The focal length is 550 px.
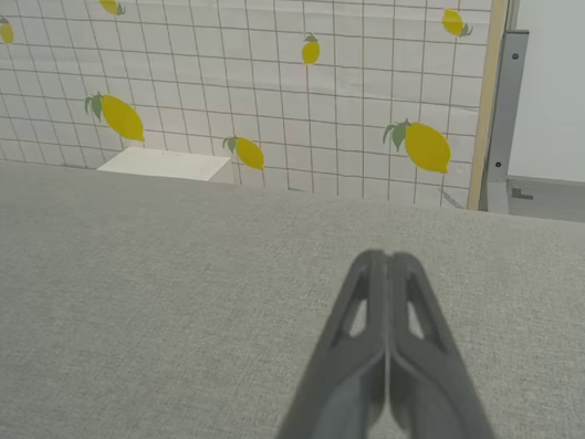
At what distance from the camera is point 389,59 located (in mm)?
880

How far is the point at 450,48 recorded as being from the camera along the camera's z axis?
83.7 cm

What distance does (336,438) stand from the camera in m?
0.07

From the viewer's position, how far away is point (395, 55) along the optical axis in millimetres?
874

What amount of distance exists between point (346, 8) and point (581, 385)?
0.73m

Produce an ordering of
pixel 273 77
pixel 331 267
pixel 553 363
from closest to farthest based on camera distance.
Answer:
pixel 553 363, pixel 331 267, pixel 273 77

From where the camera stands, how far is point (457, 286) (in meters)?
0.35

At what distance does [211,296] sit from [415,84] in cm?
64.6

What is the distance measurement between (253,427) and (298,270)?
12.9cm

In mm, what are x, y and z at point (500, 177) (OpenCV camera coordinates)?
(400, -80, 1010)

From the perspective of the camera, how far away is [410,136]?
0.93 metres

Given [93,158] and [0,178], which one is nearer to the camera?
[0,178]

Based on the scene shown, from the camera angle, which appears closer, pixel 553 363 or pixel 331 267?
pixel 553 363

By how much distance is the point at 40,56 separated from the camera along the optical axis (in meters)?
1.11

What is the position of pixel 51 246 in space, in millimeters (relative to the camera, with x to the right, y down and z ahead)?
(-172, 19, 423)

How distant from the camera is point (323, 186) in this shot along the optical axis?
1.03 metres

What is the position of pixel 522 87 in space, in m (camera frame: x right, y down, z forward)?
(0.424, -0.242, 0.961)

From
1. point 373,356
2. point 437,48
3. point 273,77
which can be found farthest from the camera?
point 273,77

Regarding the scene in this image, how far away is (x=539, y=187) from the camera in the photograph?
105.7 centimetres

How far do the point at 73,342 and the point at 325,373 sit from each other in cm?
28.7

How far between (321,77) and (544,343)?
2.347ft

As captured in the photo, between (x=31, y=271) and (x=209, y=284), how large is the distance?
12.4 cm

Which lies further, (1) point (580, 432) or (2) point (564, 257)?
(2) point (564, 257)
